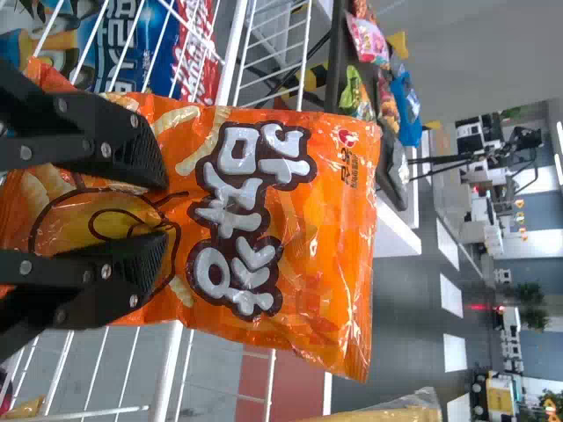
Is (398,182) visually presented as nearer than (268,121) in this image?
No

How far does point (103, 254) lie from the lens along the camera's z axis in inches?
5.05

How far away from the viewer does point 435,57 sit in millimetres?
1771

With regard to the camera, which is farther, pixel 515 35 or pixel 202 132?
pixel 515 35

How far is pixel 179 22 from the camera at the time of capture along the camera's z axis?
1.105ft

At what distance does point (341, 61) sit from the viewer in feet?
3.519

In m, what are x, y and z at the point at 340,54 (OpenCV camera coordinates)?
(0.174, -0.484, 1.082)

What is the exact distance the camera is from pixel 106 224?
16.2 centimetres

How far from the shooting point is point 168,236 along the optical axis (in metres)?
0.161

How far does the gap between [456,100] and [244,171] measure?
2207 millimetres

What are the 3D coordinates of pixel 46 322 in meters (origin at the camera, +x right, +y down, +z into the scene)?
(-0.071, 0.034, 0.103)

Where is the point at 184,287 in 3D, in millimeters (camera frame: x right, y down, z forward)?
(-45, 35, 156)

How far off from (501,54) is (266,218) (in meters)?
2.041

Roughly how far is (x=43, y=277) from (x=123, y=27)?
0.985 ft

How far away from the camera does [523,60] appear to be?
172.0 cm

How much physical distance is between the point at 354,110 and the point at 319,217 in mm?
947

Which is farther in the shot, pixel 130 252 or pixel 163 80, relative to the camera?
pixel 163 80

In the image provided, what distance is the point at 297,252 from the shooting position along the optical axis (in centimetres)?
15.7

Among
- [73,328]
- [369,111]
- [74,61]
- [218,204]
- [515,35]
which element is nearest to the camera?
[73,328]

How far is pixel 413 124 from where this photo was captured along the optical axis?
5.107 ft

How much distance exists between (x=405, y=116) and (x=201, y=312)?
1.512 m

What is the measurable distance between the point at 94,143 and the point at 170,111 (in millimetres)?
61

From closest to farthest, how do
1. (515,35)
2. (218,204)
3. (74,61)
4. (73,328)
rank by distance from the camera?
(73,328) < (218,204) < (74,61) < (515,35)
